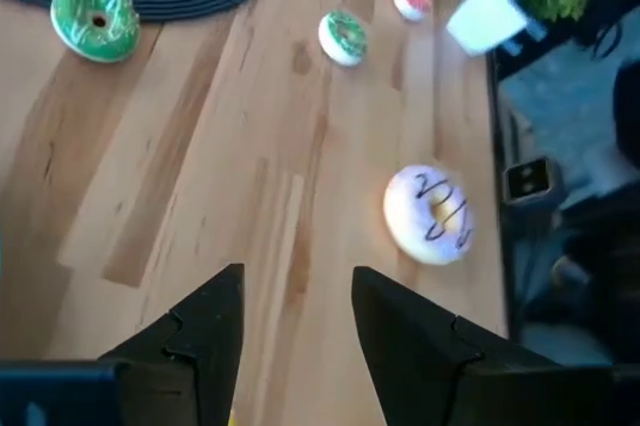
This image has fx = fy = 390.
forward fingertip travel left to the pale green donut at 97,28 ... 15.5 centimetres.
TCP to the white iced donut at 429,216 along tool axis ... 18.7 centimetres.
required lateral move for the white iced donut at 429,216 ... Right.
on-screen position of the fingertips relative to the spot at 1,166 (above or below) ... Below.
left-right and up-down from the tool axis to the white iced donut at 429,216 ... Right by 11.2 centimetres, then down by 4.6 centimetres.
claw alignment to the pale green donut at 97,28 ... Left by 11.4 centimetres, then up by 8.4 centimetres.
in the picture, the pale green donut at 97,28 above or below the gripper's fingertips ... Above.
